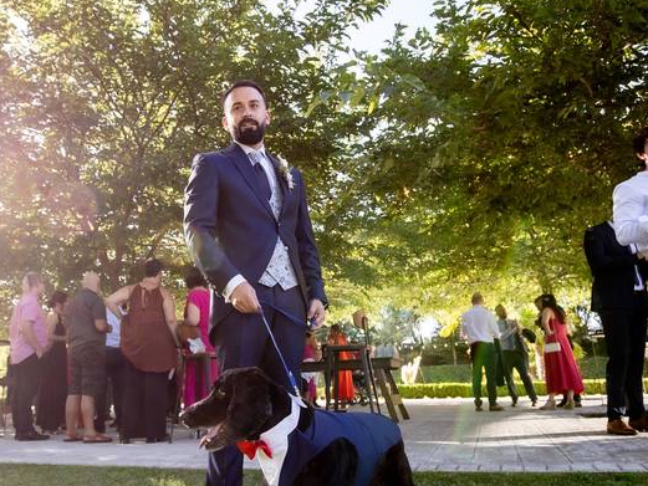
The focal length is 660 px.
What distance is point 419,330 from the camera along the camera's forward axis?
66271 millimetres

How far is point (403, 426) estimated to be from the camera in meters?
9.81

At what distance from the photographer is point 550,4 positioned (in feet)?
26.8

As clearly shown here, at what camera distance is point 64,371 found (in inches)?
419

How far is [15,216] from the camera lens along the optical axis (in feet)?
42.2

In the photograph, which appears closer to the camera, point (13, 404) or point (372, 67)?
point (372, 67)

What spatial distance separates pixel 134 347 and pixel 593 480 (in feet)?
17.8

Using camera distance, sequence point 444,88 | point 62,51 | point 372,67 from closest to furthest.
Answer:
1. point 372,67
2. point 444,88
3. point 62,51

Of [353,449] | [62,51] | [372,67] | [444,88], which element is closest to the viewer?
[353,449]

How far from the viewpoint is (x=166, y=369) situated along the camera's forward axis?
27.0 ft

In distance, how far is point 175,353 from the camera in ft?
27.4

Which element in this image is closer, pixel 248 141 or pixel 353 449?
pixel 353 449

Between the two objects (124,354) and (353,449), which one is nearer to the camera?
(353,449)

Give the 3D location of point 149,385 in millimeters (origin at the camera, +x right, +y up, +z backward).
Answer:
(-2313, -1895, -8547)

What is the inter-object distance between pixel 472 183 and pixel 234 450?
29.6 feet

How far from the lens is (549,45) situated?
28.6 feet

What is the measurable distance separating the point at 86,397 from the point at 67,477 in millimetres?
3366

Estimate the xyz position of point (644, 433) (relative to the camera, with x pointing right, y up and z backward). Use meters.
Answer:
(3.36, -2.02, -7.35)

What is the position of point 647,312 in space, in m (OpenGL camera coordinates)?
(3.36, -0.74, -7.36)

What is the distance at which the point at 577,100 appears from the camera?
930cm

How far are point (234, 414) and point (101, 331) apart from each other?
257 inches

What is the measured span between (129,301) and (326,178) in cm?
630

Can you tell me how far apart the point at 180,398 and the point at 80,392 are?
175 centimetres
